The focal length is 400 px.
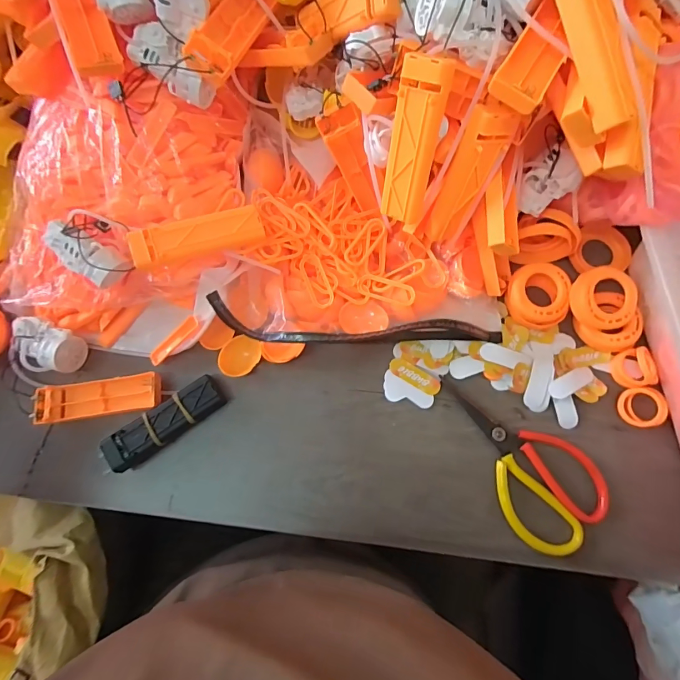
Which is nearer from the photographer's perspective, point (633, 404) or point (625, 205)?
point (625, 205)

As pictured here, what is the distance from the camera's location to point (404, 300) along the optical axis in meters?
0.368

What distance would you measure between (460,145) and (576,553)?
0.351 m

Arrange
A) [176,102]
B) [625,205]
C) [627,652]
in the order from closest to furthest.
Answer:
[625,205] → [176,102] → [627,652]

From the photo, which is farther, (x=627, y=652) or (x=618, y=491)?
(x=627, y=652)

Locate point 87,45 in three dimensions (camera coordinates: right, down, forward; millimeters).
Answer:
(-201, -235, 321)

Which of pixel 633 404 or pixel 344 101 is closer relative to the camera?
pixel 344 101

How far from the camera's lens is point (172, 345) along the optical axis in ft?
1.291

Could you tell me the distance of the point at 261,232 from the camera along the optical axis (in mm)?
359

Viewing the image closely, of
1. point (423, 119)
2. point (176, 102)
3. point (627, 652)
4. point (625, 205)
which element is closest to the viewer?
point (423, 119)

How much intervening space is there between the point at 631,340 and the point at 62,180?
1.749 feet

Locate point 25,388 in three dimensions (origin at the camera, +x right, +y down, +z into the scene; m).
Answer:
(-0.308, 0.047, 0.404)

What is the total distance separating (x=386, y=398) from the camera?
0.387 metres

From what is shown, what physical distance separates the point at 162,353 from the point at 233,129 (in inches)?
8.92

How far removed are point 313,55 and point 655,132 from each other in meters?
0.257

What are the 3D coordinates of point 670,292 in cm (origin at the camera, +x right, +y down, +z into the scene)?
(25.8, -3.7, 30.6)

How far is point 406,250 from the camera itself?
0.385 meters

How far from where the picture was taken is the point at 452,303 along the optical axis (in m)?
0.383

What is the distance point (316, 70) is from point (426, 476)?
38.8cm

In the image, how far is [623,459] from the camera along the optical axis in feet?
1.183

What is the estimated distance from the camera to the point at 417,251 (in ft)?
1.266

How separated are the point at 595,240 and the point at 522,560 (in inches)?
12.58

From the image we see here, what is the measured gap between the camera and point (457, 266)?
1.236ft
